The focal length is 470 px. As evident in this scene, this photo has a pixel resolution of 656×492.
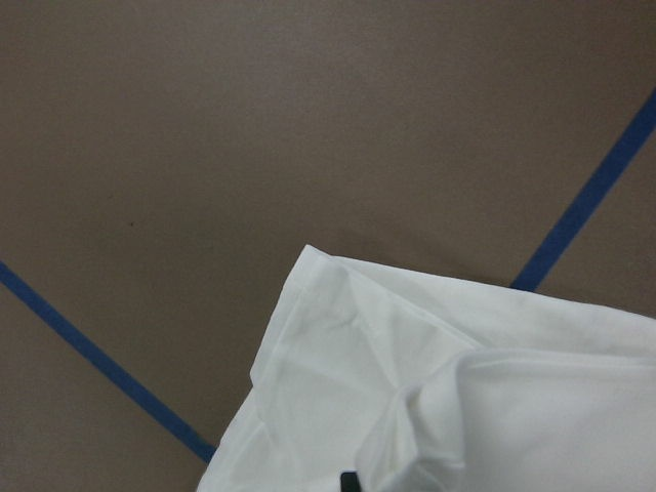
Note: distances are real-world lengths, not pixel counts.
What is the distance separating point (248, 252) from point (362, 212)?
64 mm

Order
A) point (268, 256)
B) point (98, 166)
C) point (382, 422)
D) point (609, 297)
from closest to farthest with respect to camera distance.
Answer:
point (382, 422) < point (609, 297) < point (268, 256) < point (98, 166)

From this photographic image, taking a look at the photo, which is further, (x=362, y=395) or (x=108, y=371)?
(x=108, y=371)

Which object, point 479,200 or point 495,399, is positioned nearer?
point 495,399

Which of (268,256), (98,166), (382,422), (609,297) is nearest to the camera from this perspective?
(382,422)

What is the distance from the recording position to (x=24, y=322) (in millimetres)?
280

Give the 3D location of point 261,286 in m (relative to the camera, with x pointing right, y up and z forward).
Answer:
(-0.035, -0.022, 0.247)

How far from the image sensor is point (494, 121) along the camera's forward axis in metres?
0.222

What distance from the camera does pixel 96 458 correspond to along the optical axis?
10.46 inches

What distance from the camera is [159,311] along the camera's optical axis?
26.0 centimetres

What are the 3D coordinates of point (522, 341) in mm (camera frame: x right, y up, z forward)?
(86, -43, 211)

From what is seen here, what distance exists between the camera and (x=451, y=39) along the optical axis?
8.97 inches

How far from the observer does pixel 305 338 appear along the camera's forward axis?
23.7 centimetres

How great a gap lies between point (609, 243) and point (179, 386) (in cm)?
22.3

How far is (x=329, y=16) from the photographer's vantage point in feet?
0.796

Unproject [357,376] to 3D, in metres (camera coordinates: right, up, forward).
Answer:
(0.014, -0.064, 0.230)

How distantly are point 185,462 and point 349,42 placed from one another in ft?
0.775

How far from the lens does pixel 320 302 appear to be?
0.771 ft

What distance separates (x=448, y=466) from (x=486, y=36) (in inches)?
7.53

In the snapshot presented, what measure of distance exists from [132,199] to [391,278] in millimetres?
151

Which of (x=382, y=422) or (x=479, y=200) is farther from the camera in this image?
(x=479, y=200)

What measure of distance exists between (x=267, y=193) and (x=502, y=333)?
0.134 metres

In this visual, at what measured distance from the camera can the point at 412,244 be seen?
228mm
